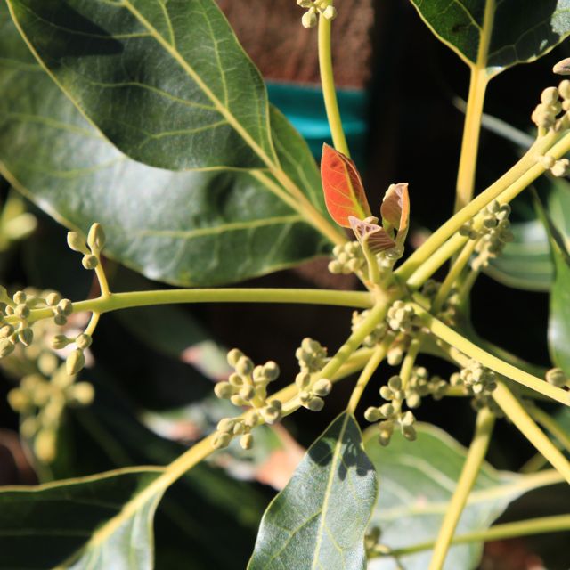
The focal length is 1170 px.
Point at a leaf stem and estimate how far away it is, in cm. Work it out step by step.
Pixel: (212, 298)
Opposite edges: (6, 320), (370, 293)
Size in the image = √((370 - 6)² + (320 - 293)²) = 365 px
Physical size ≈ 7.5 cm
Depth = focal length · physical size / size in the image = 1170 · 7.5 / 365 = 24.0 cm
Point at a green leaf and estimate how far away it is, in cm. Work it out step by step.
Pixel: (432, 494)
Opposite edges: (380, 487), (553, 482)
Size in the image = √((553 - 380)² + (487 - 482)²) = 173 px
Physical size ≈ 4.8 cm
Depth = focal length · physical size / size in the image = 1170 · 4.8 / 173 = 32.5 cm
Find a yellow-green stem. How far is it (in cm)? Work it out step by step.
Pixel: (463, 486)
Opposite edges: (435, 568), (490, 411)
Size in the image = √((490 - 435)² + (568 - 411)²) = 166 px
Physical size ≈ 3.7 cm
Depth = focal length · physical size / size in the image = 1170 · 3.7 / 166 = 26.1 cm
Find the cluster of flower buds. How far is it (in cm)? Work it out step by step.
Pixel: (46, 402)
Opposite edges: (36, 455), (55, 355)
Size in the image = √((55 - 36)² + (455 - 355)²) = 102 px
Physical size ≈ 3.1 cm
Depth = focal length · physical size / size in the image = 1170 · 3.1 / 102 = 35.6 cm
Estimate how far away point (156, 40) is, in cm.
26.3
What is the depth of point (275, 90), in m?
0.326
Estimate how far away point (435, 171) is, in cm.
35.0
